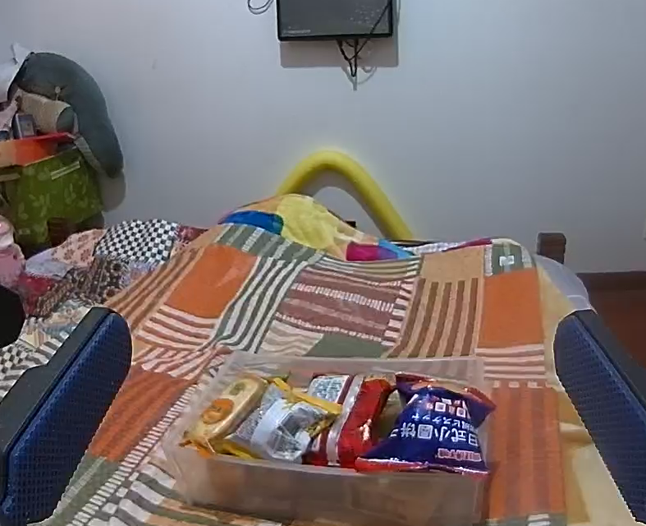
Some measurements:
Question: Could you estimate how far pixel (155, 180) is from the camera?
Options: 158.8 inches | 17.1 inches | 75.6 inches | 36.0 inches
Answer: 75.6 inches

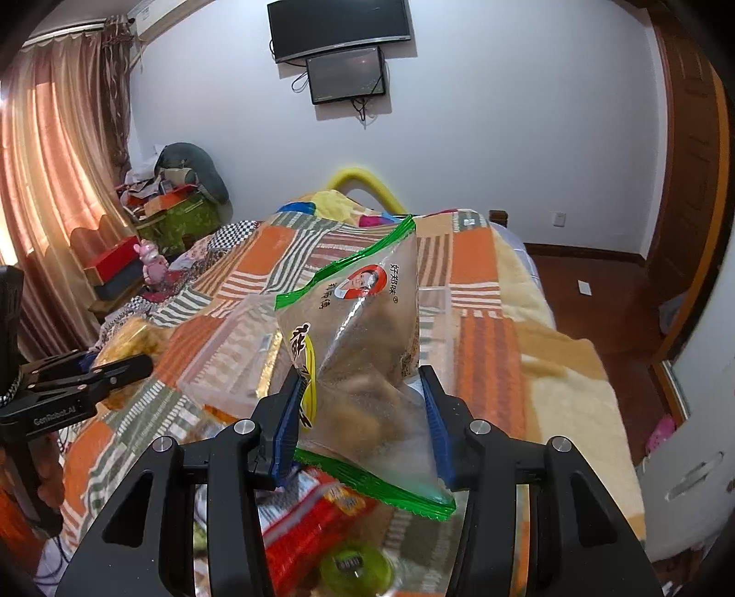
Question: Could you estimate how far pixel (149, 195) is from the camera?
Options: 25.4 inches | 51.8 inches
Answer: 51.8 inches

